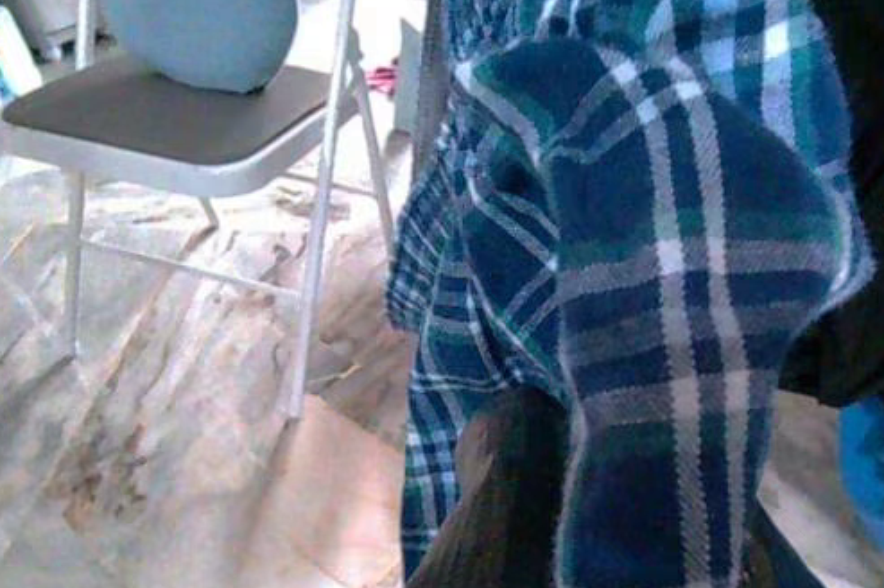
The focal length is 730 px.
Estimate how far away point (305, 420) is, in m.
1.14
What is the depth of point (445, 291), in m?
0.12
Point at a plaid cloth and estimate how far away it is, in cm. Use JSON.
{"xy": [630, 223], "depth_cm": 5.9}
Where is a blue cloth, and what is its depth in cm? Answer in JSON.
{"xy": [210, 25], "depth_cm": 96.2}
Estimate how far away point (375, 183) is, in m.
1.23
